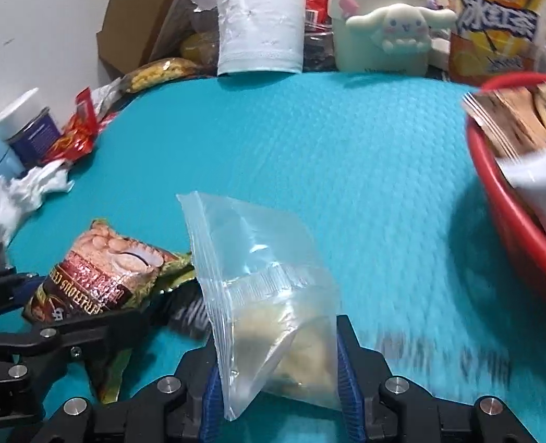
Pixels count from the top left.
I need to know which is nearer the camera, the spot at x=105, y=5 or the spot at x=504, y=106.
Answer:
spot at x=504, y=106
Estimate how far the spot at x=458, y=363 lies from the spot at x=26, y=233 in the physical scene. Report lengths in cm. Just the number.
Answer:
35.3
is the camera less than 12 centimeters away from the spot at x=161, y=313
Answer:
no
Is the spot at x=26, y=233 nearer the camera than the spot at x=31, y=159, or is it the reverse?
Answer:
spot at x=26, y=233
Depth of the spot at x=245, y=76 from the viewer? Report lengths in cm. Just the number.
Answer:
30.4
